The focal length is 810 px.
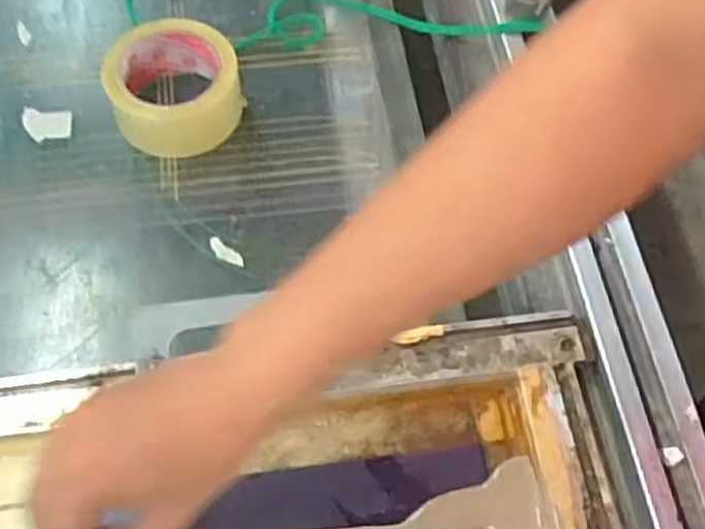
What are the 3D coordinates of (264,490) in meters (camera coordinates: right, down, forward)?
(-0.056, 0.144, 0.515)

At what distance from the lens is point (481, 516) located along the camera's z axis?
20.20 inches

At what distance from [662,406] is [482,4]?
0.359m

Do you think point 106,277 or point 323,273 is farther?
point 106,277

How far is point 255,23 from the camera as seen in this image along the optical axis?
27.31 inches

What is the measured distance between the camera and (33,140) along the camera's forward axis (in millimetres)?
637

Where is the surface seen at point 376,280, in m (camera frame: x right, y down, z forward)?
(0.010, 0.007, 0.357)

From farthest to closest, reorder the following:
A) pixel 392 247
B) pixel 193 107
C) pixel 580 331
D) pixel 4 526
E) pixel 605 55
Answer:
pixel 193 107
pixel 580 331
pixel 4 526
pixel 392 247
pixel 605 55

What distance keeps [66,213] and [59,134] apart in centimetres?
7.6

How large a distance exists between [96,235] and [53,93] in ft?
0.466

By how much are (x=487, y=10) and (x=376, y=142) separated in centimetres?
15.3

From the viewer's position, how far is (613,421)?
1.771 ft

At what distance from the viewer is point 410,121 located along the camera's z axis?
2.154 ft

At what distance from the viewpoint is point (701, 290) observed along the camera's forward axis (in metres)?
1.398

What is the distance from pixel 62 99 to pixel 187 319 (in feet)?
0.845

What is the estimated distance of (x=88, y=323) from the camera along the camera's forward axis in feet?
1.859

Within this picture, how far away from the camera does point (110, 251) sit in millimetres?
593

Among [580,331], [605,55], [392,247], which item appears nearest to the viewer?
[605,55]

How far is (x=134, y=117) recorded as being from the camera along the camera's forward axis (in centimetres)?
60.8

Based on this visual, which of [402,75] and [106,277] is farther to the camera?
[402,75]

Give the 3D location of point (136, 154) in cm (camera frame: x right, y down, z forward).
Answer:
(-17.0, -8.6, 63.1)

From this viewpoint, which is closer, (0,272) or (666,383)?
(666,383)

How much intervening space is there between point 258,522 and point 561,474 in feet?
0.628
